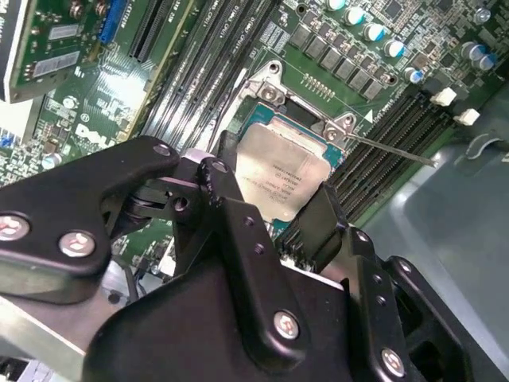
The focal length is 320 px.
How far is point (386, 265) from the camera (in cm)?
11.6
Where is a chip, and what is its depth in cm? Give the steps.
Location: (332, 56)
Endpoints: (325, 68), (336, 51)
Size in pixels = sqrt((336 - 325)^2 + (68 - 51)^2) = 20 px
True size: about 1.0 cm
Depth = focal length * true size / size in pixels = 320 * 1.0 / 20 = 16.0 cm
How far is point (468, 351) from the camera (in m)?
0.087
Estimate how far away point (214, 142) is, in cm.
20.2
